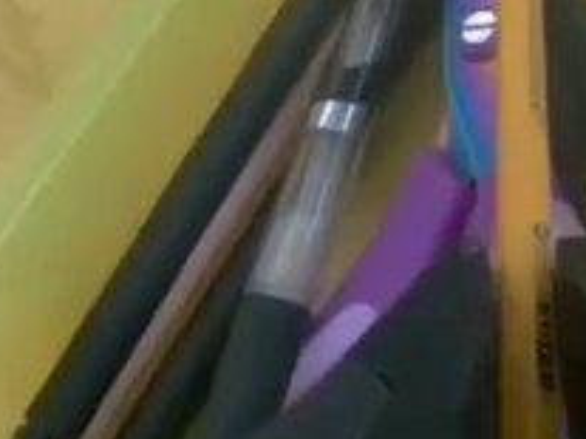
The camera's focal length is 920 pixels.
Estimate how far from the lens the point at x=343, y=72 is. Use centimetres. A rough figure will do. Answer: 16 centimeters
Give the pixel coordinates of the yellow pencil. Answer: x=519, y=60
What's the camera's distance to the point at x=380, y=92 (centimetres)? A rough figure will do. Answer: 15 centimeters
